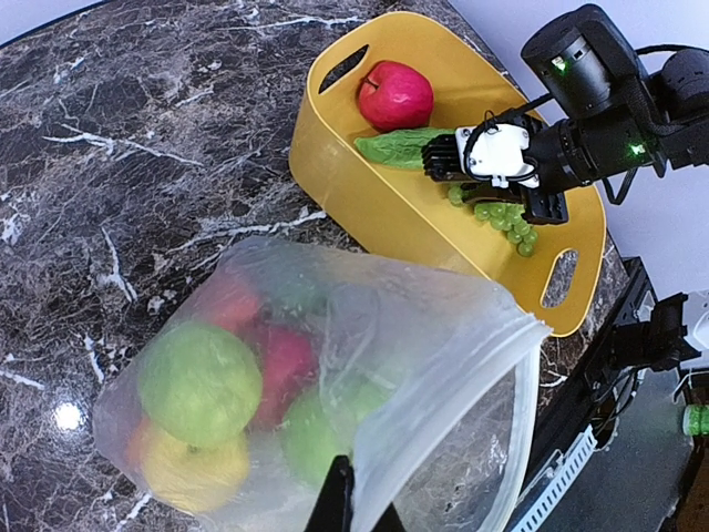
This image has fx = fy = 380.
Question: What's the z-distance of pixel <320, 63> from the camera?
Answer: roughly 26.2 cm

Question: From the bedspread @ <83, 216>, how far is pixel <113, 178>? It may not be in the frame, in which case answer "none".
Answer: none

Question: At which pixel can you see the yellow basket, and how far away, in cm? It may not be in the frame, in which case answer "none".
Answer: <355, 194>, 28.0 cm

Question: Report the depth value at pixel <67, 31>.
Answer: roughly 29.7 cm

